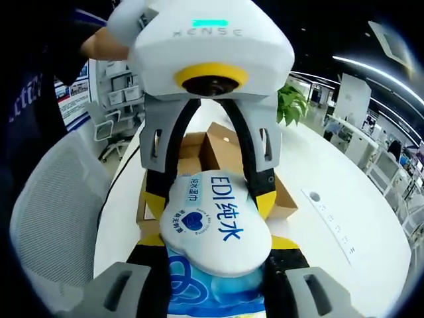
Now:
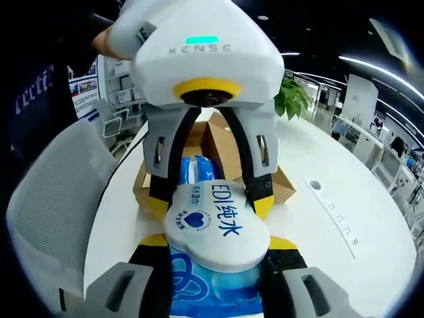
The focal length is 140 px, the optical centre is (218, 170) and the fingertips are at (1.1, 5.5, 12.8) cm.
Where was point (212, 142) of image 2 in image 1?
[211, 151]
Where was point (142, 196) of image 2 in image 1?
[146, 226]
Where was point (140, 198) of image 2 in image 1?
[144, 227]
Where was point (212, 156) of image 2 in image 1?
[211, 166]
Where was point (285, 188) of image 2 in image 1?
[286, 208]
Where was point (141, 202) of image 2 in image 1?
[143, 228]
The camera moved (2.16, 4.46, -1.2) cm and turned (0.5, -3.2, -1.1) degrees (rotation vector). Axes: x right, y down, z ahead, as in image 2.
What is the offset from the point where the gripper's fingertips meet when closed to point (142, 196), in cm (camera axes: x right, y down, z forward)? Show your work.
Same point in image 1: (146, 226)
Lens distortion: too large to triangulate
Depth ~ 20.0 cm
Right of the camera ~ -12.4 cm
Down from the camera ~ 4.2 cm
From the fingertips = (right, down, depth) - fingertips = (-12.4, 4.2, 20.0) - (1.1, 5.5, 12.8) = (-13.5, -1.3, 7.2) cm
Would closing now pinch that exact spot? no
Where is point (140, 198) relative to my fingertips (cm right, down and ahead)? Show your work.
Same point in image 1: (144, 227)
Lens distortion: too large to triangulate
Depth ~ 20.1 cm
Right of the camera ~ -12.9 cm
Down from the camera ~ 4.6 cm
From the fingertips = (right, down, depth) - fingertips = (-12.9, 4.6, 20.1) - (1.1, 5.5, 12.8) = (-14.0, -0.9, 7.3) cm
Would closing now pinch that exact spot? no
